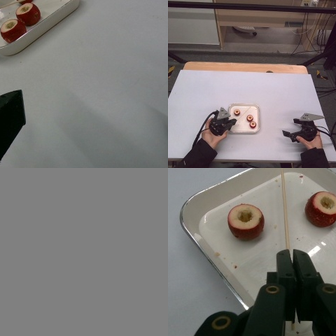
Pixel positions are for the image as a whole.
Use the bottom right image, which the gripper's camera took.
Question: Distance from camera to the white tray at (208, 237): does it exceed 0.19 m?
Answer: no

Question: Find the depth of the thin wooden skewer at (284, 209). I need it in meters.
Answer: approximately 0.155 m

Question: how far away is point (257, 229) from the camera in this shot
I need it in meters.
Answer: approximately 0.128 m

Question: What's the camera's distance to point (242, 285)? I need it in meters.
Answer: approximately 0.121 m

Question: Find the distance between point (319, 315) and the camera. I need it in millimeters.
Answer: approximately 64 mm

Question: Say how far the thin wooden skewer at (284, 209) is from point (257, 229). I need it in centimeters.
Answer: approximately 4.4 cm

